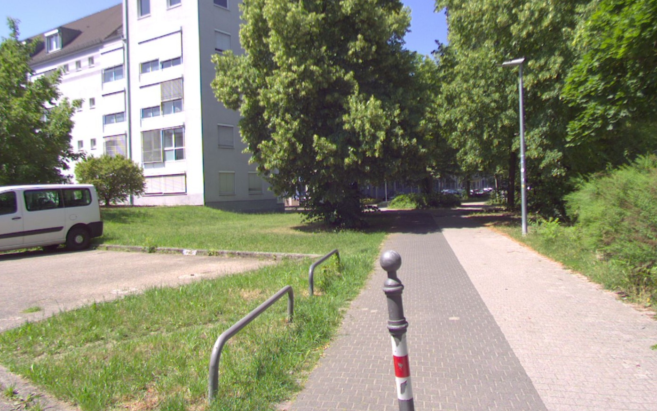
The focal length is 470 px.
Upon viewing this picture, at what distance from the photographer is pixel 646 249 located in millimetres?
5226

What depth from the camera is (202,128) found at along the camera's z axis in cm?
2961

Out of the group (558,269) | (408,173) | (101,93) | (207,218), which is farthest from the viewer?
(101,93)

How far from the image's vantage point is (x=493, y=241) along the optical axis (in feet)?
39.4

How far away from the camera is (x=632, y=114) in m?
8.95

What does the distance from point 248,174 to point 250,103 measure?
15.4 meters

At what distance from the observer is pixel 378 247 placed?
35.4 ft

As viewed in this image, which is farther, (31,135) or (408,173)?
(31,135)

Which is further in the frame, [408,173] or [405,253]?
[408,173]

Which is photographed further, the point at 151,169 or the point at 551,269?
the point at 151,169

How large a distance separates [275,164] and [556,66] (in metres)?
8.56

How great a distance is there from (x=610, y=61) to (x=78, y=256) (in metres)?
13.2

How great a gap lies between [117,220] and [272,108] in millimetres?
9373

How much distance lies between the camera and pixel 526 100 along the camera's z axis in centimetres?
1464

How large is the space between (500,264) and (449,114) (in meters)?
8.61

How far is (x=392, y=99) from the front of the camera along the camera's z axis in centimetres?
1595

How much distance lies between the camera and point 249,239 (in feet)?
43.4

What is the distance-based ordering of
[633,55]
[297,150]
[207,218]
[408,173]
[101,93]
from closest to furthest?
[633,55] < [297,150] < [408,173] < [207,218] < [101,93]

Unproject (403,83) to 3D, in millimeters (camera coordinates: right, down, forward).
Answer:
(2850, -4476, 17587)

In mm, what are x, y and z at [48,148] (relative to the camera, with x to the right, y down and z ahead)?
(-11755, -2333, 19448)

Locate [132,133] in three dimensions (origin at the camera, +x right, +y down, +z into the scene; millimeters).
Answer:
(-13993, -5004, 33037)

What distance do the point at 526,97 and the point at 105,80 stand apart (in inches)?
1243

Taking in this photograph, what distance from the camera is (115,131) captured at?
34093 mm
